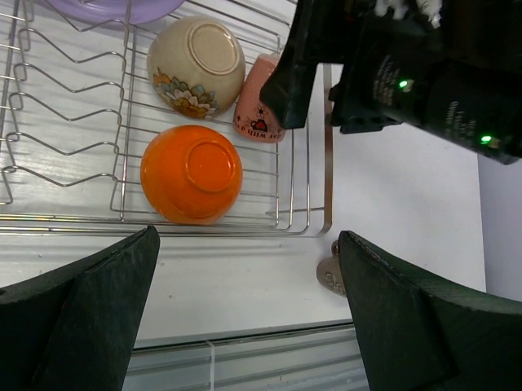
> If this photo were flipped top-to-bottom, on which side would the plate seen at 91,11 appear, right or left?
Left.
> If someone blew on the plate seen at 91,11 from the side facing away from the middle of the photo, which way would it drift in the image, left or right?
Right.
